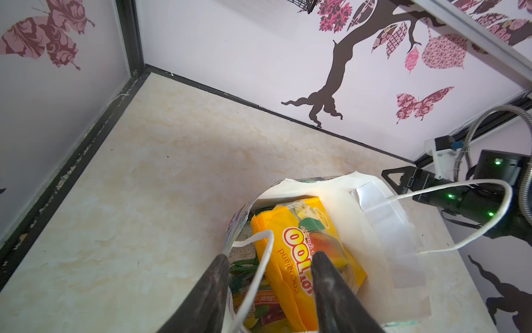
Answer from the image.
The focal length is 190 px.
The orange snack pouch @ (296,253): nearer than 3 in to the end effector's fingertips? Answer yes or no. no
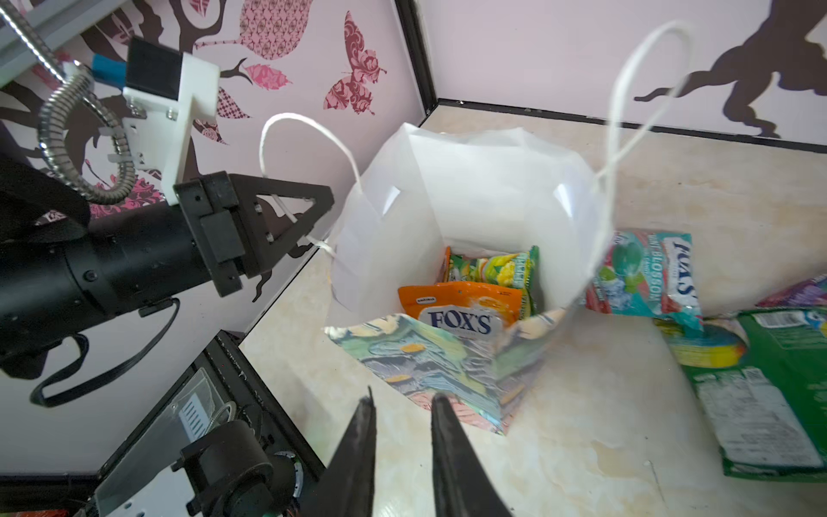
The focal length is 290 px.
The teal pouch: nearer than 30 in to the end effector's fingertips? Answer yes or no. yes
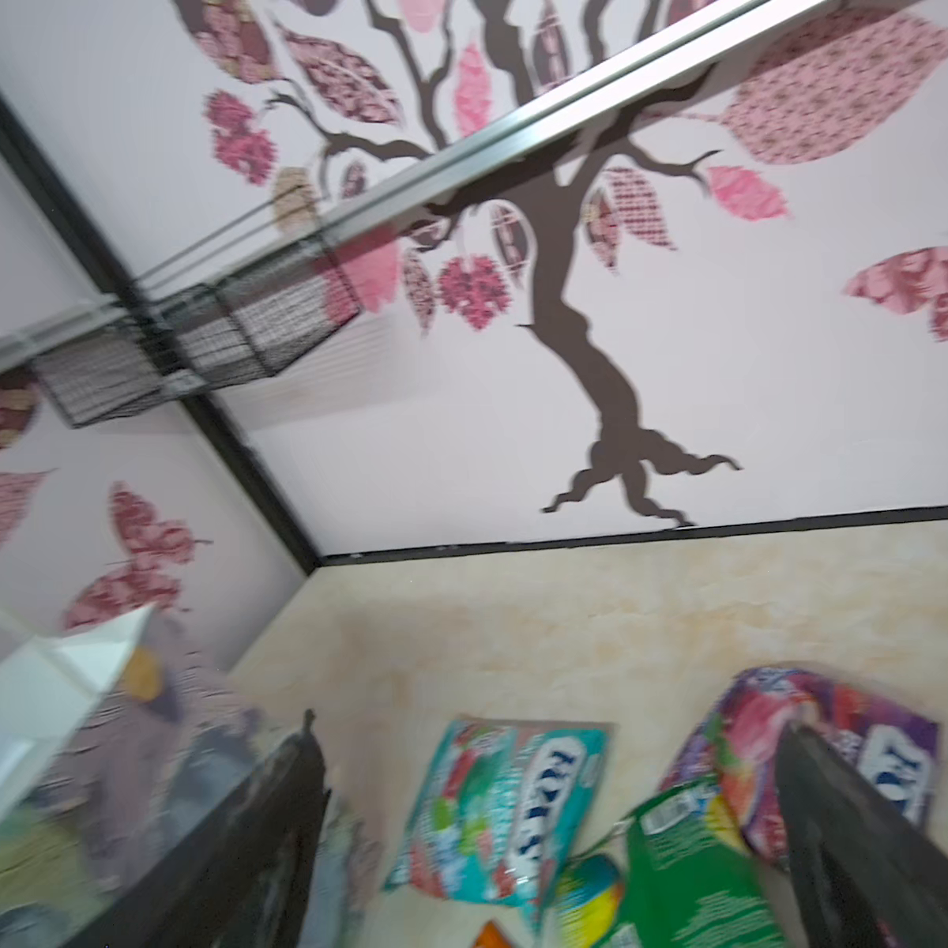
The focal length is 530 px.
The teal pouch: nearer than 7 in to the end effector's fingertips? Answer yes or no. no
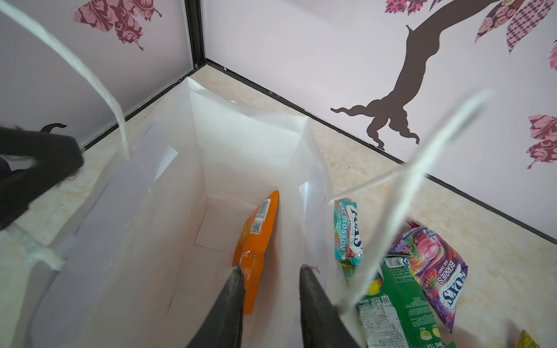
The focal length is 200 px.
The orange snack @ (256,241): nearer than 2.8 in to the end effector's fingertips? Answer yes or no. no
